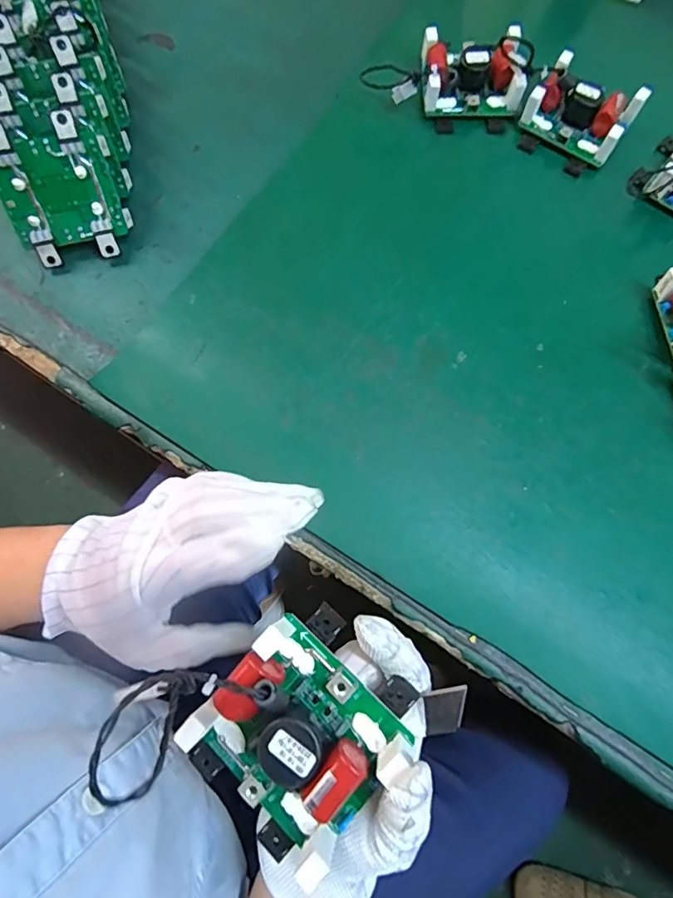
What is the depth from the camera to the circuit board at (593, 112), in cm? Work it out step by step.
Edge pixels: (573, 51), (520, 149)
Actual size parallel to the image plane ≈ 9.9 cm
Size in pixels = √((573 − 520)² + (149 − 51)²) = 111 px
Focal length ≈ 490 px
Distance = focal length × actual size / size in pixels = 490 × 9.9 / 111 = 43.7 cm
